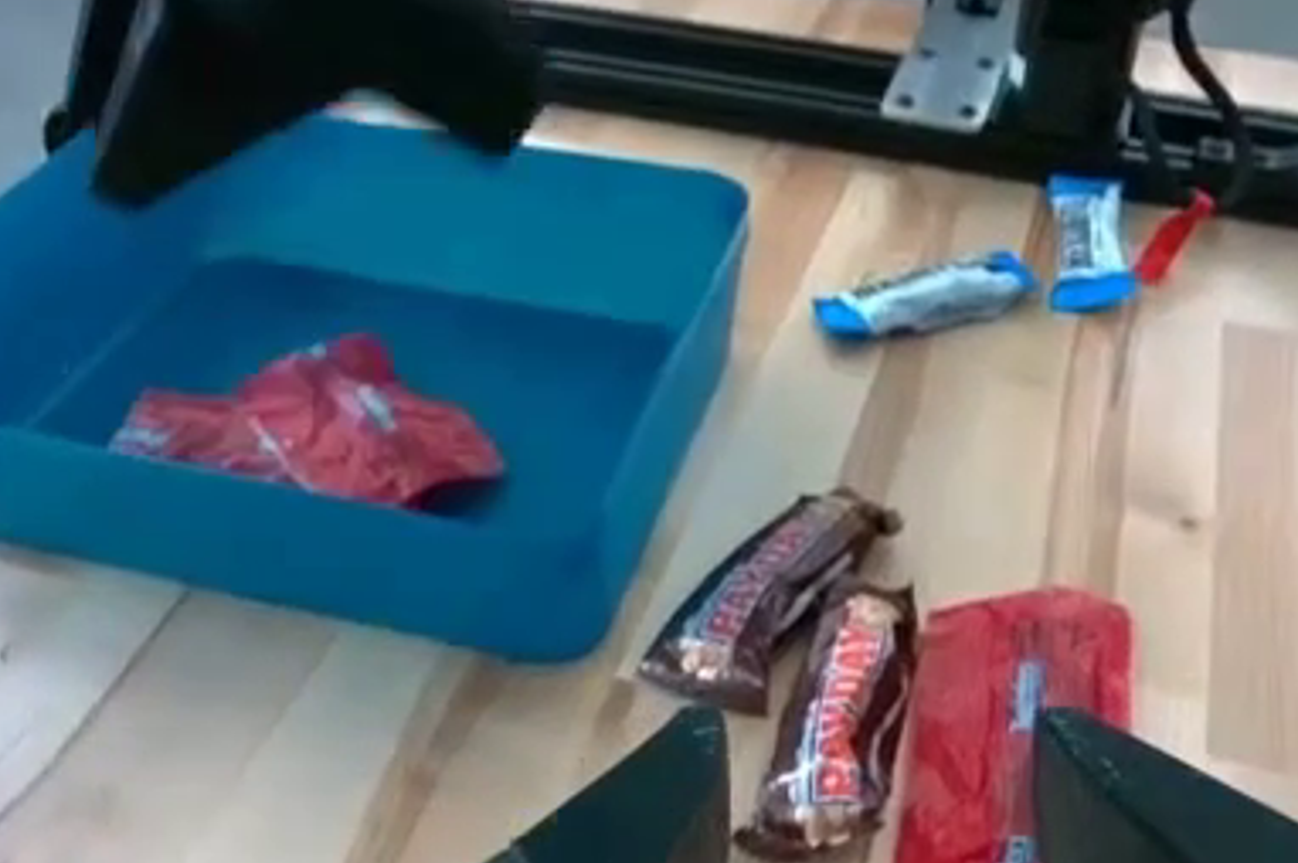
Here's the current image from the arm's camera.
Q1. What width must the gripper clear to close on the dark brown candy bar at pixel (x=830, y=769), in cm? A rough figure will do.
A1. I'd estimate 3 cm.

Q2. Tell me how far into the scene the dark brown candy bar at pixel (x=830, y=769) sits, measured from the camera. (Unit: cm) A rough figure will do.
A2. Close to 29 cm.

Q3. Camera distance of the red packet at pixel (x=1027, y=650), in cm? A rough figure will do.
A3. Maybe 33 cm.

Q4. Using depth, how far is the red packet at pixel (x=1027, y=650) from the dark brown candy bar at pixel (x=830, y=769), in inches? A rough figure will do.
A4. About 3 in.

